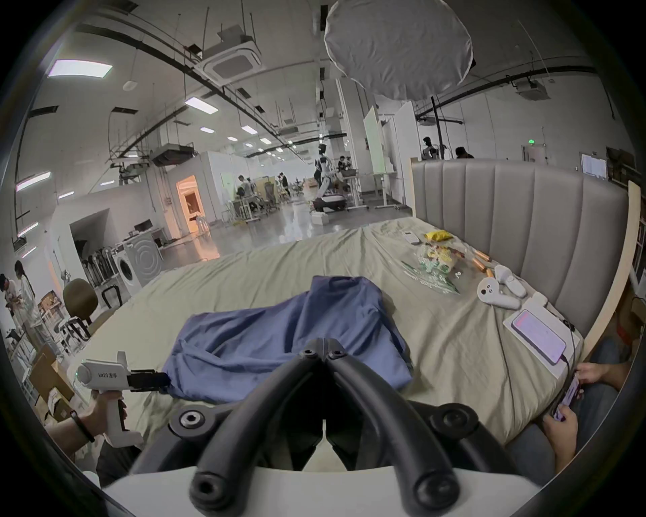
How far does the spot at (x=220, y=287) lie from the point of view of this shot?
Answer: Somewhere near 748 mm.
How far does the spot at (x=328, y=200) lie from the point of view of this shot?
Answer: Somewhere near 4007 mm.
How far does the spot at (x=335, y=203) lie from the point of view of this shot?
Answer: Somewhere near 4016 mm.
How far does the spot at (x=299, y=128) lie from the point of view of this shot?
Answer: Somewhere near 6725 mm.
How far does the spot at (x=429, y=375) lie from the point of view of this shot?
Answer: Somewhere near 271 mm.
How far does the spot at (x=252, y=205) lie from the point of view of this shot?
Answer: Somewhere near 5880 mm.
